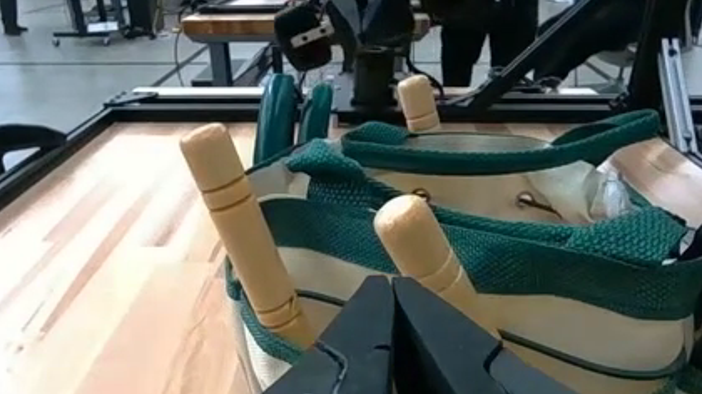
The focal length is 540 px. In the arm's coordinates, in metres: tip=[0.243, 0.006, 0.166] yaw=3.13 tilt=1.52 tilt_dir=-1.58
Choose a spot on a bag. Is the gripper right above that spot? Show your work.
Bag: pixel (525, 306)
Spot straight below the gripper: below the picture
Error right in the picture ≈ 0.047 m
Error up in the picture ≈ 0.056 m
Picture right, in the arm's axes = (cos(yaw), sin(yaw)) = (cos(3.13), sin(3.13)) = (-1.000, 0.012)
Picture up, in the arm's axes = (-sin(yaw), cos(yaw)) = (-0.012, -1.000)
Move = error right * picture right + error up * picture up = 0.047 * (-1.000, 0.012) + 0.056 * (-0.012, -1.000) = (-0.048, -0.055) m
Target = tip + move = (0.243, 0.006) + (-0.048, -0.055) = (0.195, -0.049) m
Length of the move = sqrt((-0.048)^2 + (-0.055)^2) = 0.073 m
Lined up (within 0.02 m)? 0.073 >= 0.02, so no
